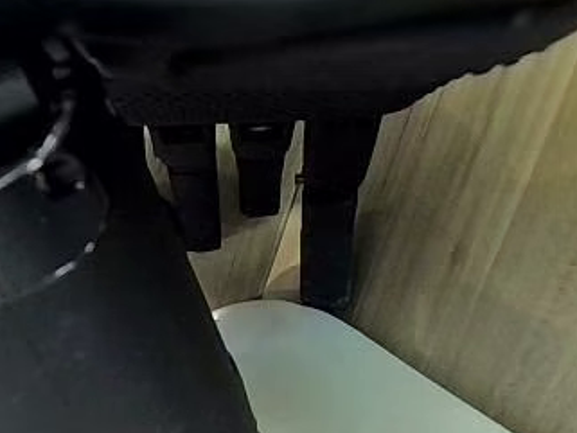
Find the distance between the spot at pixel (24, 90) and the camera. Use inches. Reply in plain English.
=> The spot at pixel (24, 90) lies at roughly 1.9in from the camera.
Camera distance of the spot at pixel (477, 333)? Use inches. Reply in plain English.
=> The spot at pixel (477, 333) appears at a camera distance of 4.8in.
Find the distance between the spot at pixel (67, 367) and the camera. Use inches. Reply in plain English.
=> The camera sees the spot at pixel (67, 367) at a depth of 2.2in.
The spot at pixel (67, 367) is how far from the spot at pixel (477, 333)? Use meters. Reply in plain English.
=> From the spot at pixel (477, 333) to the spot at pixel (67, 367) it is 0.091m.
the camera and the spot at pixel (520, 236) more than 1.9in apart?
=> yes
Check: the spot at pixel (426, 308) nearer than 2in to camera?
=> no
